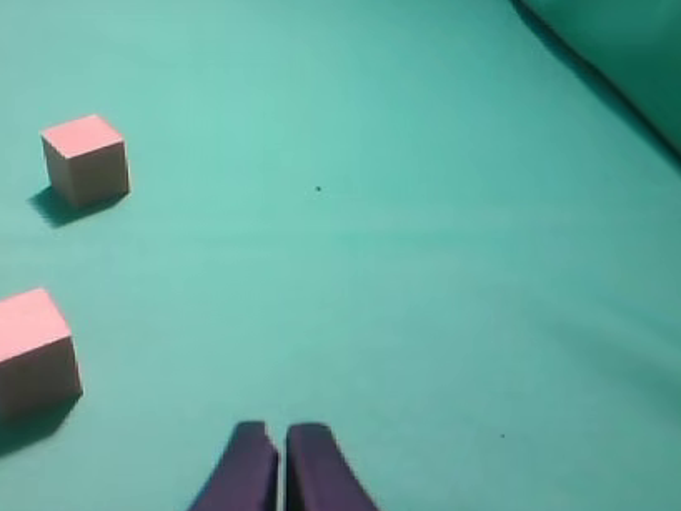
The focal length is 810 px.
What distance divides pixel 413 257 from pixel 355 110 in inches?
5.47

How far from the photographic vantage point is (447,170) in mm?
432

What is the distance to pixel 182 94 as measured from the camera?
0.484m

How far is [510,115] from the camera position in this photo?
1.589ft

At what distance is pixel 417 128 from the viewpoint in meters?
0.465

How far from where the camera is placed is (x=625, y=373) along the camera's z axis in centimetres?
32.3

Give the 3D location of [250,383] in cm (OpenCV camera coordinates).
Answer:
(-3.4, 4.8, 30.6)

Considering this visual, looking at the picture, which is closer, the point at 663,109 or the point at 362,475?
the point at 362,475

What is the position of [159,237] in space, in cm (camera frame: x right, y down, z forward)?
(-8.4, -0.8, 37.2)

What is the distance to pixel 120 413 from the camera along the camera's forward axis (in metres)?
0.290

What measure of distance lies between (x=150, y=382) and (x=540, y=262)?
182 millimetres

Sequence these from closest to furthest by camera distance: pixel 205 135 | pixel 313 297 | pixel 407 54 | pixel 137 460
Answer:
pixel 137 460, pixel 313 297, pixel 205 135, pixel 407 54

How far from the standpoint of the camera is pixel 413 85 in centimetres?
50.8

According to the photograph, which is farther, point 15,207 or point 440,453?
point 15,207

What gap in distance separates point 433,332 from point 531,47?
297mm

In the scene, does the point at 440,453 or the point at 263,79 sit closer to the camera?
the point at 440,453

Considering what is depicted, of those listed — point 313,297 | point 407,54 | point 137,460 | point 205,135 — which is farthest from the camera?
point 407,54

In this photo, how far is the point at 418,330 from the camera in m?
0.335

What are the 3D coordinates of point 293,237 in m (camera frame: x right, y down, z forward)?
(-0.022, -0.009, 0.378)

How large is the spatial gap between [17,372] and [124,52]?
307 millimetres

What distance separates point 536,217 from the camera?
1.322ft

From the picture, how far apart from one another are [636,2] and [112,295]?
33.9cm

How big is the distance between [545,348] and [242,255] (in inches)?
5.28
